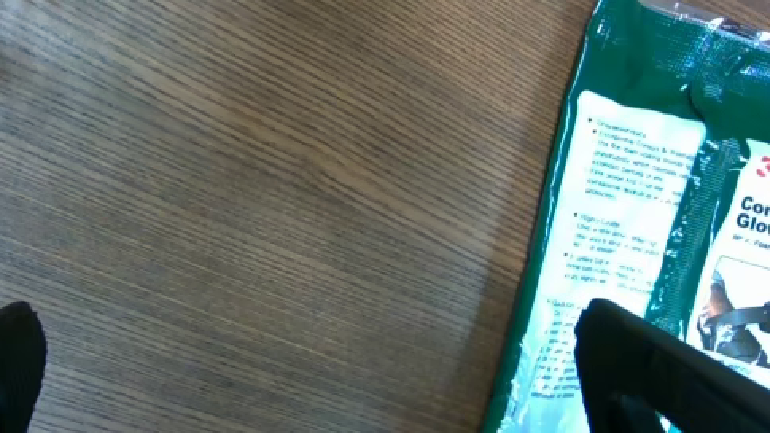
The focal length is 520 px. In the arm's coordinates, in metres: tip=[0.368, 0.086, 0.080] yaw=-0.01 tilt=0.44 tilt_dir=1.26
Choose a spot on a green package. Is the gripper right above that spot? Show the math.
Green package: at (678, 226)
Going straight down, the gripper lands at: (274, 230)
Offset right in the image ≈ 0.161 m
Offset up in the image ≈ 0.000 m
Image right, in the arm's axes = (cos(yaw), sin(yaw)) = (cos(-0.01), sin(-0.01)) = (1.000, -0.010)
Image up, in the arm's axes = (-sin(yaw), cos(yaw)) = (0.010, 1.000)
Move = offset right × image right + offset up × image up = 0.161 × (1.000, -0.010) + 0.000 × (0.010, 1.000) = (0.161, -0.002) m
Target = tip + move = (0.368, 0.086) + (0.161, -0.002) = (0.529, 0.084) m
Distance to move = √(0.161² + (-0.002)²) = 0.161 m
Lined up (within 0.02 m)? 0.161 ≥ 0.02, so no
